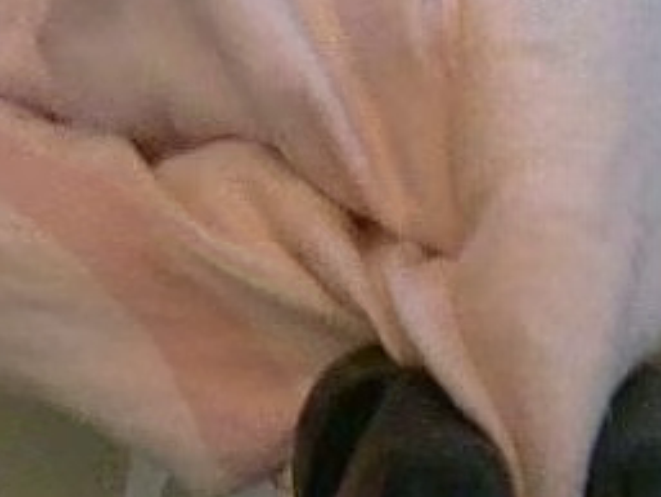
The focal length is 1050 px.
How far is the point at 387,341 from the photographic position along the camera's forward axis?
0.272ft

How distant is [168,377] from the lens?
4.53 inches

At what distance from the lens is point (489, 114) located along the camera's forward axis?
85mm

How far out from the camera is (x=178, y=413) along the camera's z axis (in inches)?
4.54

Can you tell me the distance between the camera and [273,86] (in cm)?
10.1

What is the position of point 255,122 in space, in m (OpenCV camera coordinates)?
(-0.007, -0.012, 0.105)

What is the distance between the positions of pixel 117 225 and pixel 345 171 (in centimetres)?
3.5

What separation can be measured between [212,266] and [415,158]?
0.086 feet

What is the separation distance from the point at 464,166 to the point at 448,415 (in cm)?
2.5

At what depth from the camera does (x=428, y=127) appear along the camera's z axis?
0.302ft

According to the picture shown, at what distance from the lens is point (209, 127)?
11.3cm

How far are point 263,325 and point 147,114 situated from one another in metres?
0.030

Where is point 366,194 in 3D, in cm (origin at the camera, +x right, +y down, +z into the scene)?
(0.3, -0.5, 9.4)

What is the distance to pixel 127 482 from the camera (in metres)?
0.218

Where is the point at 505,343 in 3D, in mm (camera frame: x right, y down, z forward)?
(12, 7, 73)

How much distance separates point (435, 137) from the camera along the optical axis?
3.59 inches
